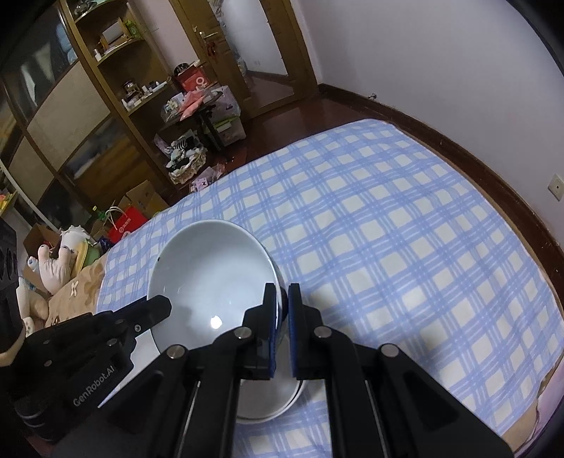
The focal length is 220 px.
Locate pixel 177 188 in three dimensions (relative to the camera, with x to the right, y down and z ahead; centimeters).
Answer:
(-68.3, -30.2, 129.9)

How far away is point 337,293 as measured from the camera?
0.847 feet

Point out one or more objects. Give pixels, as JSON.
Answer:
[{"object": "soft toy", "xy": [56, 261]}]

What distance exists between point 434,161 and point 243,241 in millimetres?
413

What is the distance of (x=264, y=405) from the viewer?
126 mm

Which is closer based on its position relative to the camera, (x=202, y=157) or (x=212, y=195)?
(x=212, y=195)

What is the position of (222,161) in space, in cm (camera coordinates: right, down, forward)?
(-40.7, -50.6, 142.1)

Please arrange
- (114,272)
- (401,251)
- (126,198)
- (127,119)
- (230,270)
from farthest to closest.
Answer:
(126,198) > (127,119) > (114,272) > (401,251) > (230,270)

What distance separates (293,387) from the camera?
130 mm

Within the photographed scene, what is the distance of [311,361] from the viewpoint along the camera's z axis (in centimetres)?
6.6

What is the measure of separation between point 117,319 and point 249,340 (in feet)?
0.352

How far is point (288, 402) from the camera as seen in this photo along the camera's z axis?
123 mm

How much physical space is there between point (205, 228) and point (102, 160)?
1.617m

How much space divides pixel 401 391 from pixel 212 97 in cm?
138.9

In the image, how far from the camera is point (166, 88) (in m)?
1.031

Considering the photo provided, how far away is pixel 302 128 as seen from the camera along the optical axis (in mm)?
1490

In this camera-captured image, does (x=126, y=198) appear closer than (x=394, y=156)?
No

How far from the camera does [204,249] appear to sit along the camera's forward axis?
163 mm
